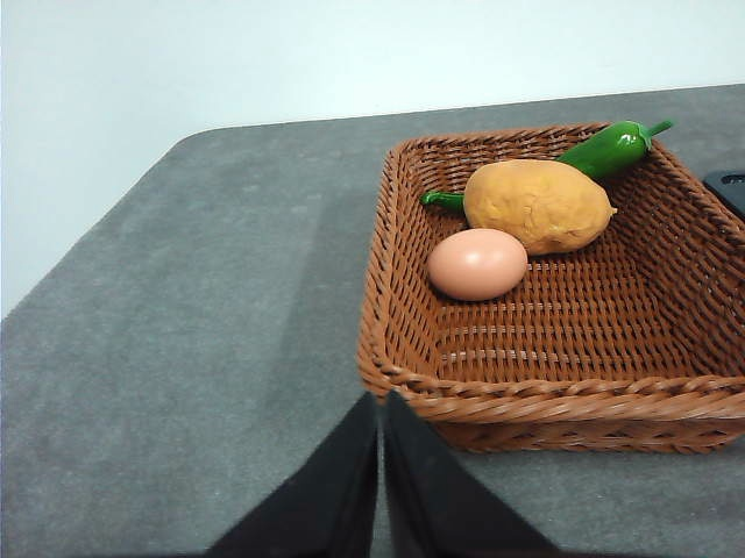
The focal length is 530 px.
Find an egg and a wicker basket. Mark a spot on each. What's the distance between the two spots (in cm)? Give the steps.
Egg: pixel (477, 264), depth ~ 30.3 cm
Wicker basket: pixel (614, 349), depth ~ 28.2 cm
Offset across the image ~ 8.2 cm
Depth offset = 30.3 - 28.2 = 2.1 cm
Total distance = sqrt(offset across the image**2 + depth offset**2) = sqrt(8.2**2 + 2.1**2) = 8.5 cm
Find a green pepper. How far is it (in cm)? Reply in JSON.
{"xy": [619, 144], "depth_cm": 36.4}
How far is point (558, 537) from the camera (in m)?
0.212
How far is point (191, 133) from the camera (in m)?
0.726
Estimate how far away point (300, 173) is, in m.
0.564
